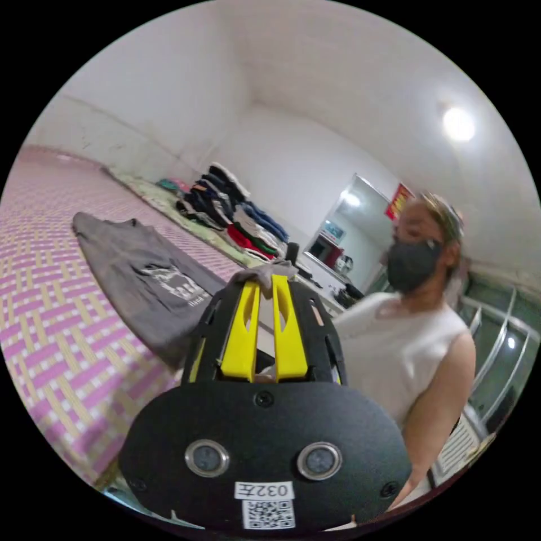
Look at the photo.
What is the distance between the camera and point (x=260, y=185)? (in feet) roughly 7.8 ft
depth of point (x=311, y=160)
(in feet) roughly 7.1 ft
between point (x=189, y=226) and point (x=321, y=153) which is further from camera point (x=321, y=153)
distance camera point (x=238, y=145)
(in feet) roughly 7.3 ft
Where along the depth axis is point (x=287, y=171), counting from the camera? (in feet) roughly 7.4 ft
